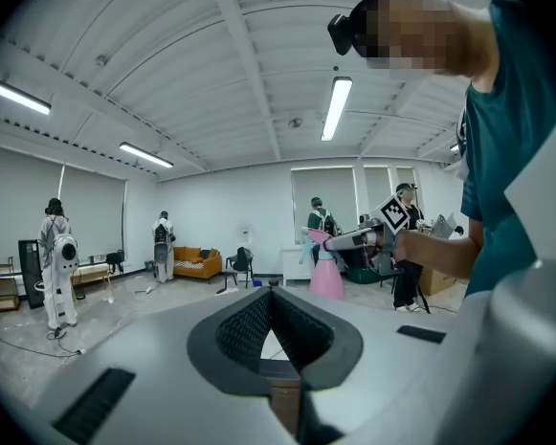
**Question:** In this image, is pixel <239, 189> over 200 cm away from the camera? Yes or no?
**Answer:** Yes

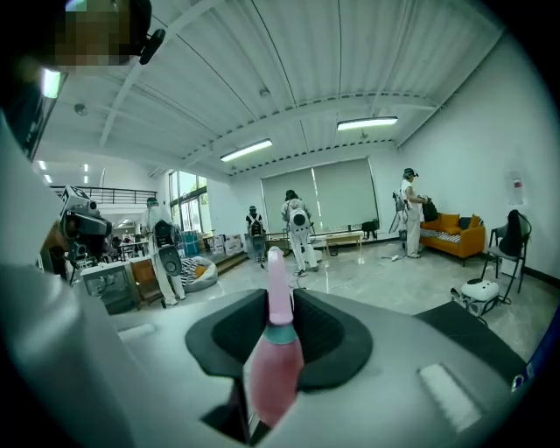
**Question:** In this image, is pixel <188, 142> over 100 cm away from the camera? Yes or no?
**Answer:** Yes

